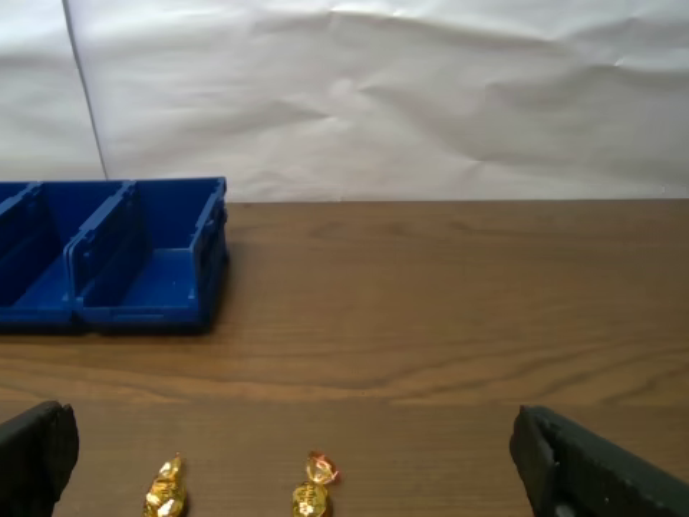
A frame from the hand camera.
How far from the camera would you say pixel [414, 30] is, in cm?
51.0 centimeters.
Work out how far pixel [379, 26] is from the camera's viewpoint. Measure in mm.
About 505 millimeters from the camera.
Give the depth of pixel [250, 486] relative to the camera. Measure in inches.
Pixel [250, 486] sits about 10.2 inches away.
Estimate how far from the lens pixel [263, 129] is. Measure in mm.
Close to 553 millimeters.
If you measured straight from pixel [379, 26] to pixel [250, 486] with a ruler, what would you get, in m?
It's about 0.457 meters.
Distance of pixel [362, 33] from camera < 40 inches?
Yes.
